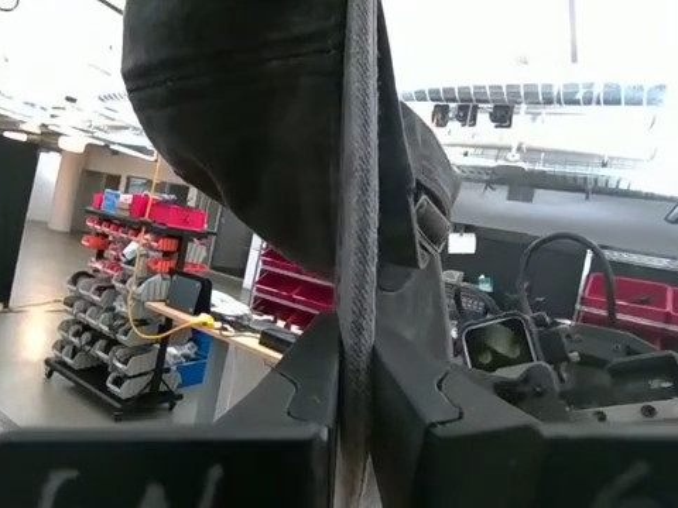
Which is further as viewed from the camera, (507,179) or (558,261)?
(507,179)

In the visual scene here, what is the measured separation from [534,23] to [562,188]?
1971 millimetres

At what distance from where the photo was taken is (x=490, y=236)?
500.8 cm

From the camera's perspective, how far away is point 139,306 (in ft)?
8.785

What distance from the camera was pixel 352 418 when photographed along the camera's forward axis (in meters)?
0.089

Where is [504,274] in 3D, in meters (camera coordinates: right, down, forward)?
(1.711, 0.214, 4.859)

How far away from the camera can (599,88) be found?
376.5 cm

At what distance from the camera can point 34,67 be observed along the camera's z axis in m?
4.472

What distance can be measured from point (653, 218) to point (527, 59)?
2.025 meters

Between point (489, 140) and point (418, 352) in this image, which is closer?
point (418, 352)

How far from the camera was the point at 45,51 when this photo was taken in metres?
4.416

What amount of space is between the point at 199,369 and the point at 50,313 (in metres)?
2.143

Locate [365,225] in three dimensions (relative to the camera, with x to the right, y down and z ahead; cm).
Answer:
(0.5, -0.6, 9.8)

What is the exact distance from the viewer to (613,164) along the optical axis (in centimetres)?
435.3

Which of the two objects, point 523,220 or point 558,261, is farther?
point 523,220

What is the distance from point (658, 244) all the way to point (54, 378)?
5.234 m

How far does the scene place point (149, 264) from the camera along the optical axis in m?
2.742
